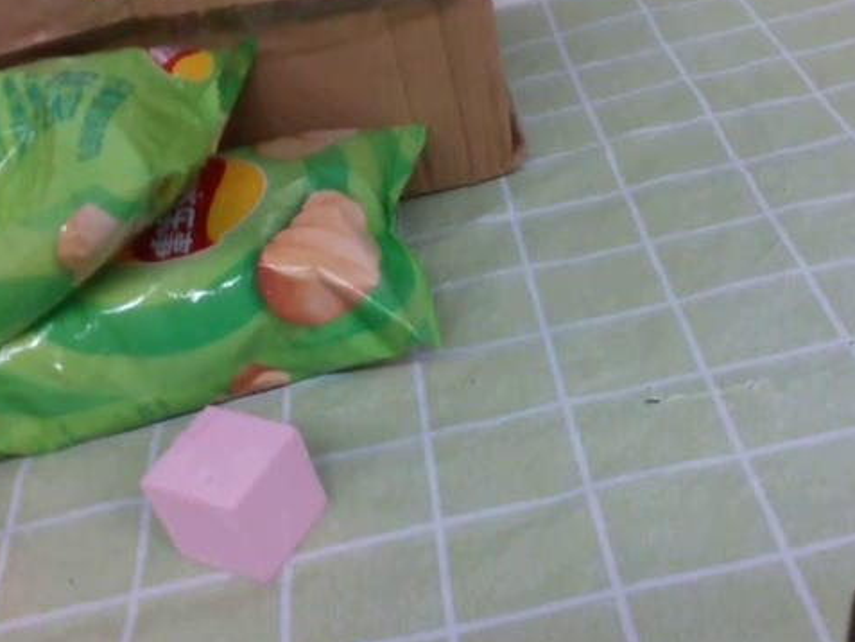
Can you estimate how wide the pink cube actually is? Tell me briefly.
Width-wise, the pink cube comes in at 4.9 cm.
